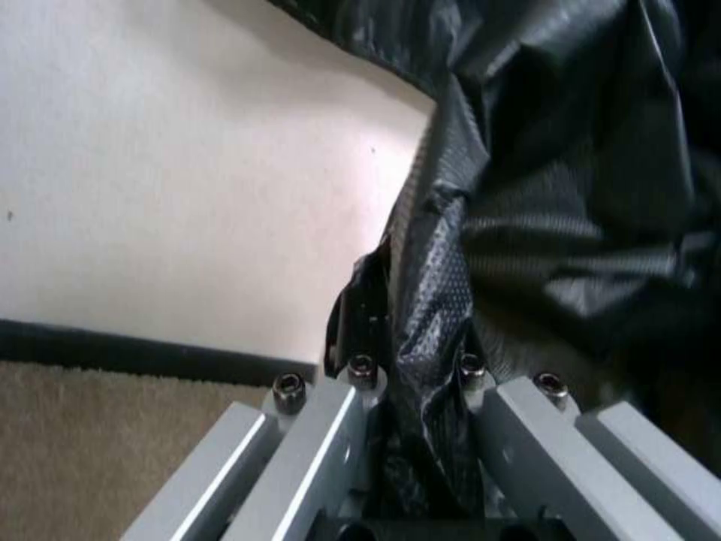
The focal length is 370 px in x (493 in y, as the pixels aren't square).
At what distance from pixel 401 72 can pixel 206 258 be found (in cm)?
24.3

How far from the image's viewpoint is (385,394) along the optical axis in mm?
98

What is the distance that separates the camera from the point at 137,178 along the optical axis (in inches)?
12.53

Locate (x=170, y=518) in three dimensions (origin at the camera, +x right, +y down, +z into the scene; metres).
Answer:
(-0.035, 0.033, 0.066)

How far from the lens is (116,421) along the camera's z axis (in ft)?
1.462

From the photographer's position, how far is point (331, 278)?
0.456 m

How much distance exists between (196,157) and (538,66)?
282 millimetres

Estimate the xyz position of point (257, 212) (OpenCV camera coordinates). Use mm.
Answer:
(-104, -46, 367)

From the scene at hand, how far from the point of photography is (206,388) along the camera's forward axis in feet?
1.727

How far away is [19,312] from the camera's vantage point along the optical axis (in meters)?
0.378

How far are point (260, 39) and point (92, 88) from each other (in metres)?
0.127

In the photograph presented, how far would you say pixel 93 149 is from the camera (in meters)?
0.296

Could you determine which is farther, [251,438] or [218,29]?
[218,29]

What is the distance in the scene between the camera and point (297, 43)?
29.1 centimetres

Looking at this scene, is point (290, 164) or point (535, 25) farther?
point (290, 164)

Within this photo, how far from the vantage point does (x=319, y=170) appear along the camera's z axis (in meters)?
0.356

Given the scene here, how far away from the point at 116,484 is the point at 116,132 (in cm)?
30.6

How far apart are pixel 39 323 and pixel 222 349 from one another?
0.636 ft

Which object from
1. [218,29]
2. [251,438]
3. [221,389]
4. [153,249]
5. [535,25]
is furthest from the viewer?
[221,389]

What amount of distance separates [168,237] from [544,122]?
344 millimetres

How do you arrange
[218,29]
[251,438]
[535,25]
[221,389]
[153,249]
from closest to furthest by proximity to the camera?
[251,438] < [535,25] < [218,29] < [153,249] < [221,389]

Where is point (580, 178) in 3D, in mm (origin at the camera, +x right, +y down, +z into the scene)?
(92, -30, 152)

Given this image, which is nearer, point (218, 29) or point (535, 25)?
point (535, 25)
